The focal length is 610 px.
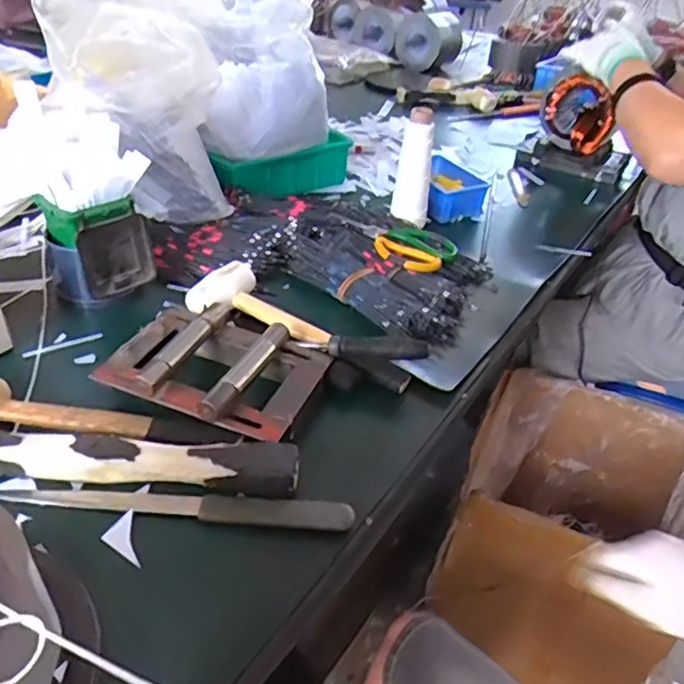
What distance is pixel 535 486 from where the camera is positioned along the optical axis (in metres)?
1.23

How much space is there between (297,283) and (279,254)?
0.06 metres

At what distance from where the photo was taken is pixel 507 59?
2.03m

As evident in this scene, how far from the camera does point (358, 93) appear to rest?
1677mm

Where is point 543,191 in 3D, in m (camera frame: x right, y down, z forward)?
(0.406, -0.303, 1.234)

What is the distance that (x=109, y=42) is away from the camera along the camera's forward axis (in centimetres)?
83.8

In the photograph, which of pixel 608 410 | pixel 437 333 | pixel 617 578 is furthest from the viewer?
pixel 608 410

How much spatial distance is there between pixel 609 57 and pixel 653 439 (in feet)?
2.21

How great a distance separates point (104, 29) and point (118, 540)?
70.6 cm

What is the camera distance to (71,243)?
2.184 feet

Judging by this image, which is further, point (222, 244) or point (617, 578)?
point (222, 244)

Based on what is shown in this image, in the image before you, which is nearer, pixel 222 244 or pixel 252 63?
pixel 222 244

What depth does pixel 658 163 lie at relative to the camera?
113.5 centimetres

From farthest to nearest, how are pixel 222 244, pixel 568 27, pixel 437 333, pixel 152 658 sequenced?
pixel 568 27, pixel 222 244, pixel 437 333, pixel 152 658

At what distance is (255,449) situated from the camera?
510mm

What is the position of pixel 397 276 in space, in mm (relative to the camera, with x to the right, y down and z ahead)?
(69, -81, 760)

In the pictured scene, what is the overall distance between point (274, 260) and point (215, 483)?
1.222ft

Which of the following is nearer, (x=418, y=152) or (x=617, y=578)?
(x=617, y=578)

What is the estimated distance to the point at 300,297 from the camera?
76.3 cm

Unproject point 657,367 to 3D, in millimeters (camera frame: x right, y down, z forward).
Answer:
(595, 47, 1152)

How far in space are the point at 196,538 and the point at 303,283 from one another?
37.6cm

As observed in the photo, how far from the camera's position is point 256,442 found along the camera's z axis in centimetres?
52.0

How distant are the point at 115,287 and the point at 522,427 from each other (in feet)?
2.59
